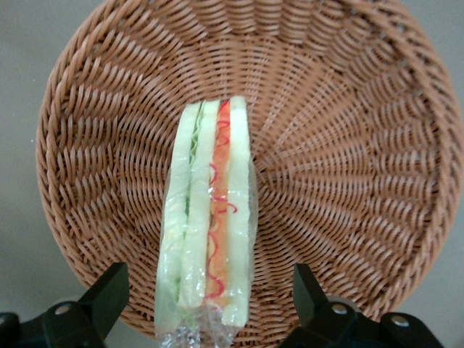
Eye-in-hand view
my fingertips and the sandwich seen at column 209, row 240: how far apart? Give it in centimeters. 2.2 centimeters.
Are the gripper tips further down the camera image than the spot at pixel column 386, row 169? Yes.
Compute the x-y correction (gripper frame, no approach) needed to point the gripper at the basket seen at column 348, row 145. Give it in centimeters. Move 10.3 centimeters to the right and 6.7 centimeters up.
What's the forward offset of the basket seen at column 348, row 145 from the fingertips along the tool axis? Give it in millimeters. Approx. 70 millimeters.
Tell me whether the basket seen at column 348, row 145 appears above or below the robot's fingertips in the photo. The basket seen at column 348, row 145 appears above the robot's fingertips in the photo.
